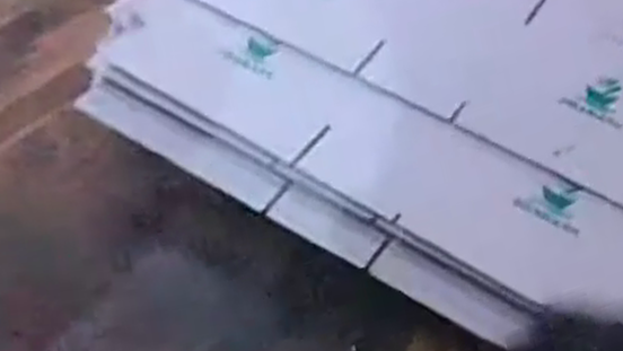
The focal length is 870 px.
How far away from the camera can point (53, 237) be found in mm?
584

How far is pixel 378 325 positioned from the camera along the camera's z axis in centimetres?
51.9

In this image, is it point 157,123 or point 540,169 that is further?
point 157,123

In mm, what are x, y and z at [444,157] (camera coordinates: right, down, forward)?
(80, -11, 522)

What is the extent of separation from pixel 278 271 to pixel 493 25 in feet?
0.722

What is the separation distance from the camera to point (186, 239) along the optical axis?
1.893ft

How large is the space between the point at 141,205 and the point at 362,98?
16.2 cm

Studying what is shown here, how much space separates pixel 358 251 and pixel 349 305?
4.8 cm

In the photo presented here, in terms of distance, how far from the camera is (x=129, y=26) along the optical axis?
60.9cm

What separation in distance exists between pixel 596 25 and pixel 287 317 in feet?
0.945

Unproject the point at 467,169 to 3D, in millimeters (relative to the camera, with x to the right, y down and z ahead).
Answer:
(93, -3, 515)

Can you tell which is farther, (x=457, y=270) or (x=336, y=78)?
(x=336, y=78)

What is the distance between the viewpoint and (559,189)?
50.3cm

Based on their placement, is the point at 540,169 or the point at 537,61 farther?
the point at 537,61

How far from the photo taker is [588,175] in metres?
0.506

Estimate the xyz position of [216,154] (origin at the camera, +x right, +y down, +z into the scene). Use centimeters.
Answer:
(-5.6, -1.3, 54.9)

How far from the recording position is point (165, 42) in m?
0.594

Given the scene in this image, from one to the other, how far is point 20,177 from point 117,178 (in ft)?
0.206

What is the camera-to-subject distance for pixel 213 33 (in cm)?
59.3

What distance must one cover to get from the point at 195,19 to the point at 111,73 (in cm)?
6.5

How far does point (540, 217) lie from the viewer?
49.2 centimetres
